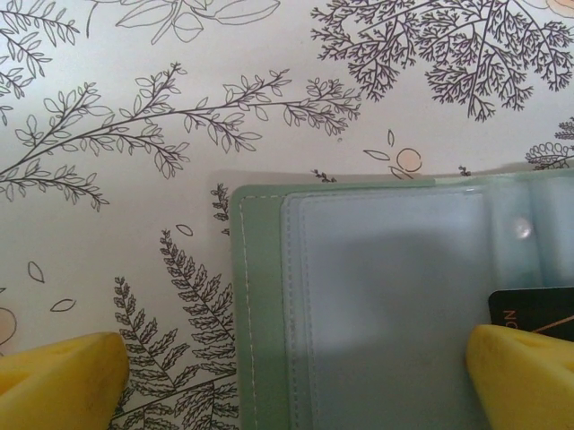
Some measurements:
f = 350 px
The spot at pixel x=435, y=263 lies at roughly 9.5 cm from the camera.
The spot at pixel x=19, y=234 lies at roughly 9.8 cm from the camera.
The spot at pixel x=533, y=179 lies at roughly 10.2 cm from the camera.
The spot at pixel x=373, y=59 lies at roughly 10.7 cm from the camera.
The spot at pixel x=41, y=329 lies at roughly 9.5 cm from the camera.
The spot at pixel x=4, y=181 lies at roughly 10.0 cm from the camera.
